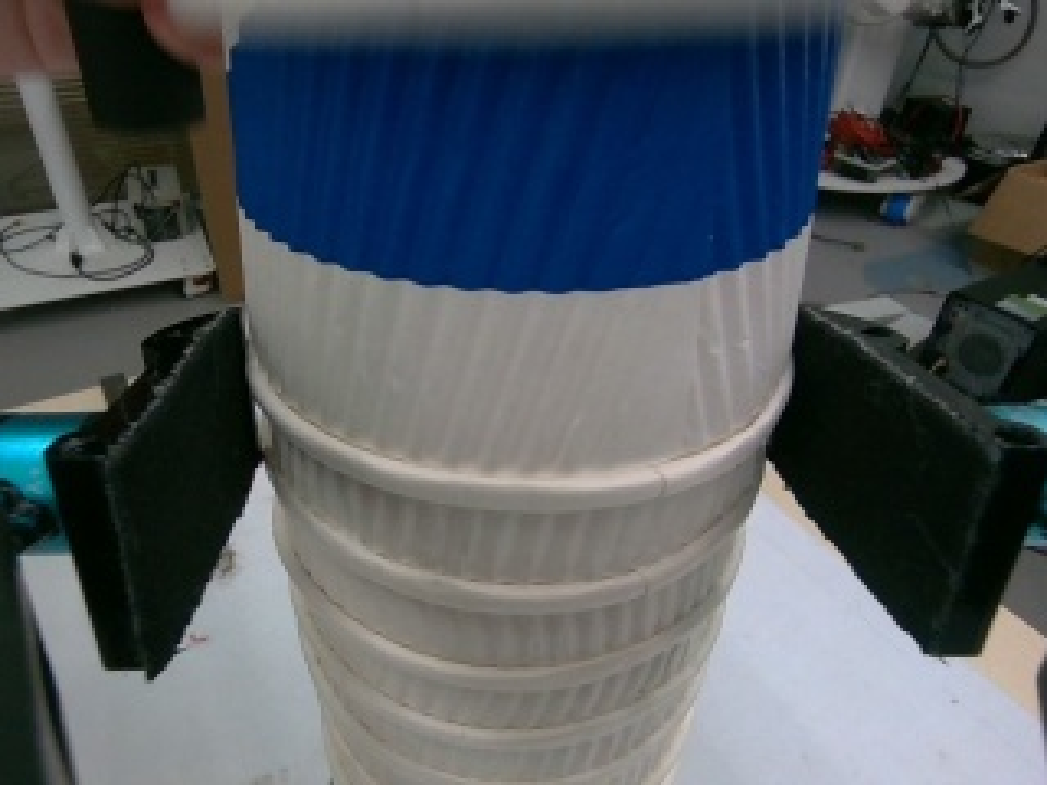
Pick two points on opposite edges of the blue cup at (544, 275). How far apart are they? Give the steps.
True size: about 4.0 cm
Endpoints: (532, 42), (554, 470)
Size in the image = sqrt((554 - 532)^2 + (470 - 42)^2) = 429 px
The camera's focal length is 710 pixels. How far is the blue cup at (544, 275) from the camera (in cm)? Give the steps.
Depth = focal length * true size / size in the image = 710 * 4.0 / 429 = 6.6 cm
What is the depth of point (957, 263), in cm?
231.7
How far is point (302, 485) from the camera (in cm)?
9.1
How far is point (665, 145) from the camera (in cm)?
6.1
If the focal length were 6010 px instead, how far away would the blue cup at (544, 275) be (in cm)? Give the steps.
Depth = focal length * true size / size in the image = 6010 * 4.0 / 429 = 56.0 cm
